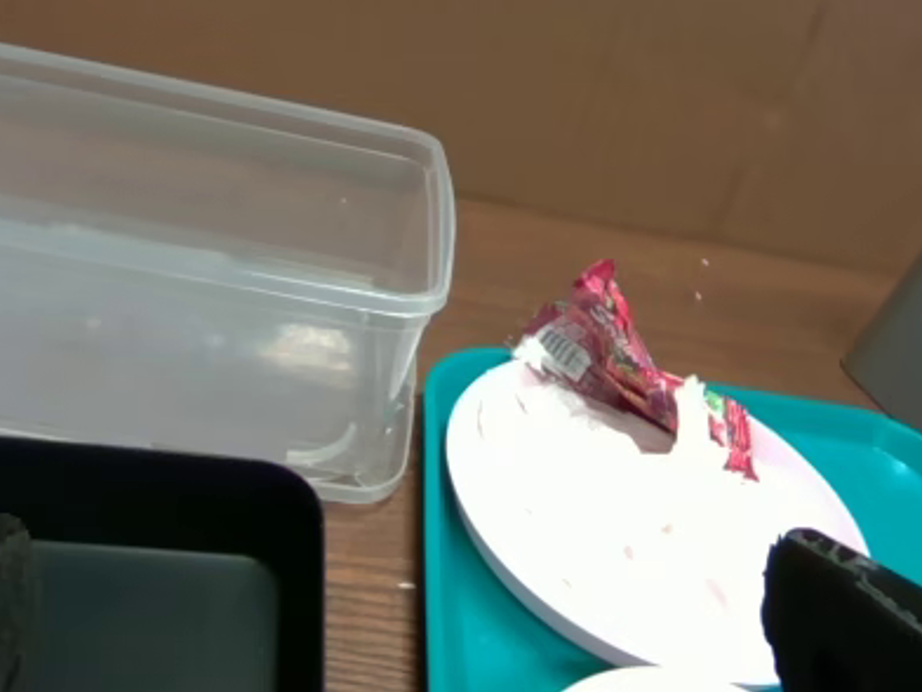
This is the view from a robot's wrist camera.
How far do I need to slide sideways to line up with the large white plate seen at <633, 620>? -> right 8.8 centimetres
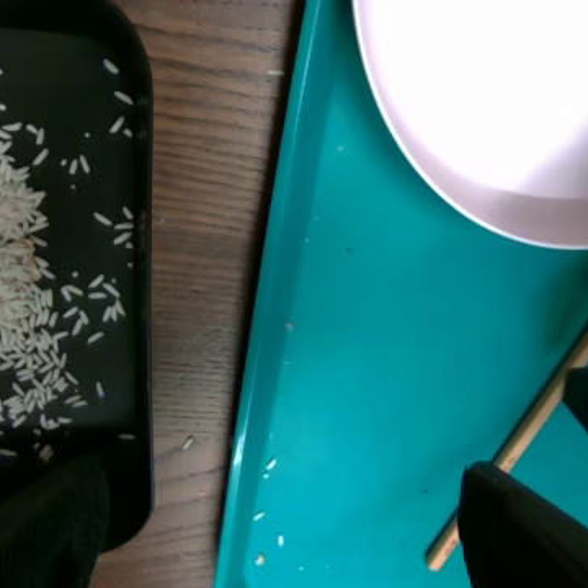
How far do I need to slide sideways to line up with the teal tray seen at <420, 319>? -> right 5.7 centimetres
